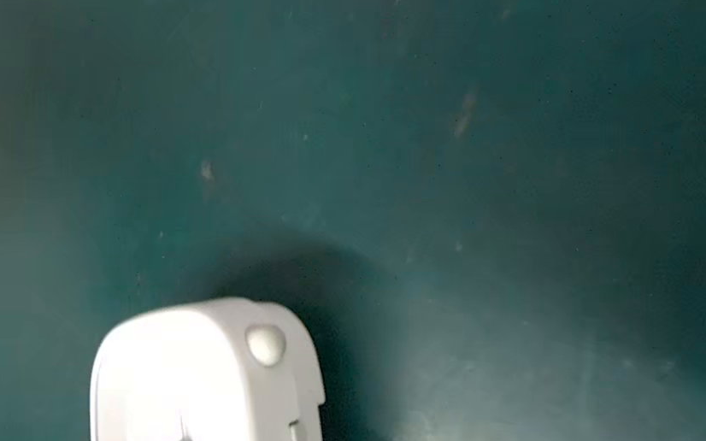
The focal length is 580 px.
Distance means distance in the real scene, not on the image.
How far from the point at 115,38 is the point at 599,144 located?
234 mm

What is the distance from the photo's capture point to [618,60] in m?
0.182

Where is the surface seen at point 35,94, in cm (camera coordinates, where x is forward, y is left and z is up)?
(31.5, 18.3, 6.7)

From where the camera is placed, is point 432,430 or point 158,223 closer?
point 432,430

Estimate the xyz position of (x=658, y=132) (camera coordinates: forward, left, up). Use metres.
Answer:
(0.176, -0.088, 0.024)

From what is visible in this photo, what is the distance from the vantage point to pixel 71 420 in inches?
10.84

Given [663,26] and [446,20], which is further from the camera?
[446,20]

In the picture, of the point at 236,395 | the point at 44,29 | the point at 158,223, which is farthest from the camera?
the point at 44,29

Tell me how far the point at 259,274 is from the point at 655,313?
0.138 meters

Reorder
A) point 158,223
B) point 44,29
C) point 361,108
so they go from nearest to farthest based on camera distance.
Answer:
point 361,108, point 158,223, point 44,29

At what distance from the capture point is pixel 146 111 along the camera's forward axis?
27.3 centimetres

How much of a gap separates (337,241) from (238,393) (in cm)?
7.0

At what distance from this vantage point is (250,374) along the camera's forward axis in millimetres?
171

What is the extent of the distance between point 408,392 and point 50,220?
21.4 centimetres

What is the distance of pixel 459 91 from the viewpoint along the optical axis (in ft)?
0.668

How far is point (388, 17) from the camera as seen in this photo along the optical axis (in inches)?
8.61

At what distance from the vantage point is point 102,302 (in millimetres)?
273

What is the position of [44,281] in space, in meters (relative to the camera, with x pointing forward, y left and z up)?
(0.295, 0.165, -0.030)

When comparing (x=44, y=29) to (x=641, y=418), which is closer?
(x=641, y=418)

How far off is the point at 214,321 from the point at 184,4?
0.527ft

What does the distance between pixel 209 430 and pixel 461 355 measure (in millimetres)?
85

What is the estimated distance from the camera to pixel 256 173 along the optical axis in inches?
9.39

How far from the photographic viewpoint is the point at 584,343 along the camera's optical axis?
17.9cm
